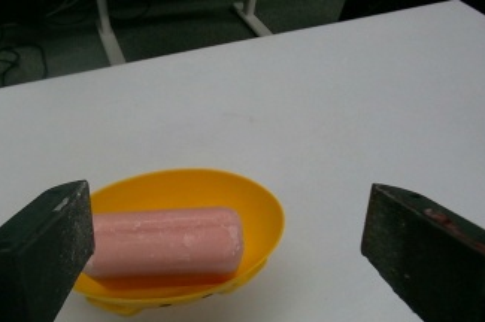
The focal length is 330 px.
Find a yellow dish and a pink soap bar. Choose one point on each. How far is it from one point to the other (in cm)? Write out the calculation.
Yellow dish: at (176, 188), depth ≈ 20.1 cm
Pink soap bar: at (181, 242), depth ≈ 14.4 cm
Offset in the image plane ≈ 2.3 cm
Depth offset = 20.1 − 14.4 = 5.7 cm
Straight-line distance = √(offset in the image plane² + depth offset²) = √(2.3² + 5.7²) = 6.1 cm
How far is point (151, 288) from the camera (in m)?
0.159
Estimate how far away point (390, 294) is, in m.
0.215
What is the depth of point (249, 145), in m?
0.288
